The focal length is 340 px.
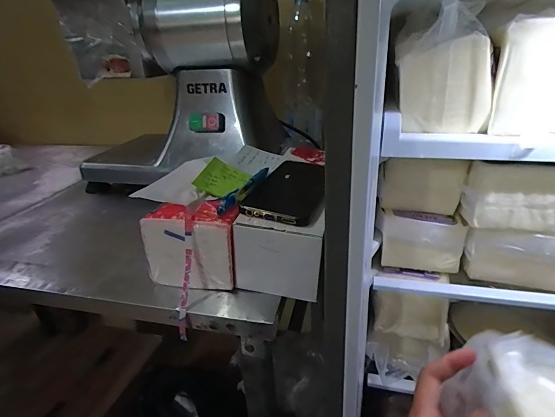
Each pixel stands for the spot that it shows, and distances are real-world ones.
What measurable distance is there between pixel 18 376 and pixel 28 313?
0.33 meters

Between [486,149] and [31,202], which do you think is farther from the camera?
[31,202]

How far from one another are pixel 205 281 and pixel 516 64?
38.2 cm

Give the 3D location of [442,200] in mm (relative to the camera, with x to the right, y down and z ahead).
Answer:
(214, -10, 444)

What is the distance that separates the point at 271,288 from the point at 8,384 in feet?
4.05

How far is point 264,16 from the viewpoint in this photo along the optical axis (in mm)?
556

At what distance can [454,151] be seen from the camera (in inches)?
14.24

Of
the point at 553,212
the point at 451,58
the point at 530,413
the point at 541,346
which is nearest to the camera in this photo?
the point at 530,413

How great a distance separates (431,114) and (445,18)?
3.66 inches

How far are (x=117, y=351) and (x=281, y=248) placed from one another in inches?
36.13

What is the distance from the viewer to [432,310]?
462 mm

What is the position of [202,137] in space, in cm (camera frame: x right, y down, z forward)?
(-13.1, -12.3, 59.7)

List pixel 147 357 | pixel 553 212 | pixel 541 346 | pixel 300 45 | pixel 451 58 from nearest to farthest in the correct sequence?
pixel 541 346, pixel 451 58, pixel 553 212, pixel 300 45, pixel 147 357

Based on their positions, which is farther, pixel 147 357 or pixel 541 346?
pixel 147 357

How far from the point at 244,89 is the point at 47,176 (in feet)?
1.78

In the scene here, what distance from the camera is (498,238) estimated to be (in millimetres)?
416

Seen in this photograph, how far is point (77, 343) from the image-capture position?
118.7cm

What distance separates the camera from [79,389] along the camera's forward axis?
92.8 centimetres

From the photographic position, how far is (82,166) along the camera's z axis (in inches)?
25.66

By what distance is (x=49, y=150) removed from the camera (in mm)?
956

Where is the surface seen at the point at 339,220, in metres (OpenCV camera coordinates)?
(0.056, 0.011, 0.311)

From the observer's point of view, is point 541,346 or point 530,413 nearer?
point 530,413

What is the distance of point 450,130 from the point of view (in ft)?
1.21
